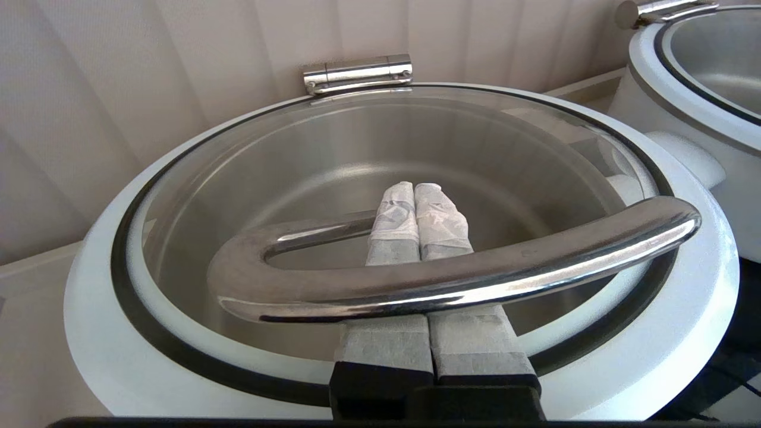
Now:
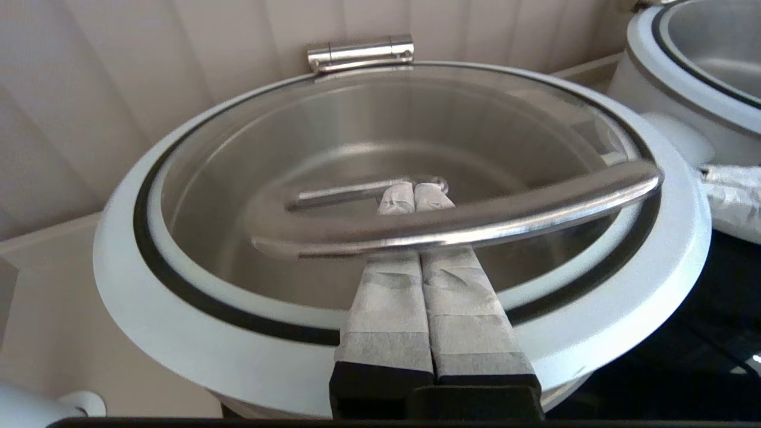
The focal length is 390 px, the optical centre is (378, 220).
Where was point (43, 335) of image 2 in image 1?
[26, 370]
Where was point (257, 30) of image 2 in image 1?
[252, 52]
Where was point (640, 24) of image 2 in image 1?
[642, 41]
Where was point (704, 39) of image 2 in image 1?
[707, 55]
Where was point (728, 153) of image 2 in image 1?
[738, 173]
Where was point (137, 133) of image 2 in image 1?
[130, 157]
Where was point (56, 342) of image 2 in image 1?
[40, 377]
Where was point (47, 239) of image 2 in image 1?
[35, 267]
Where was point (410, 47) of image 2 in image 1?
[408, 68]
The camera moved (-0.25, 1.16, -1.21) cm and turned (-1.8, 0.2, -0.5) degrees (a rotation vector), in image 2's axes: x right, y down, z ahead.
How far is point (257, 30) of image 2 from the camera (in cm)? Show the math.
In image 1: (252, 52)
Lens distortion: small
Corrected for the turn = (252, 52) rotated by (1.8, -0.2, 0.5) degrees = (250, 36)
Shift in x = 250 - 257 = -7 px, too small to triangulate
Estimated depth ~ 39.2 cm
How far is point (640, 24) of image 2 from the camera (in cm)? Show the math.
In image 1: (642, 41)
Lens distortion: small
Corrected for the turn = (642, 41) rotated by (1.8, -0.2, 0.5) degrees = (646, 29)
Shift in x = 646 - 640 = 6 px, too small to triangulate
Estimated depth ~ 39.3 cm
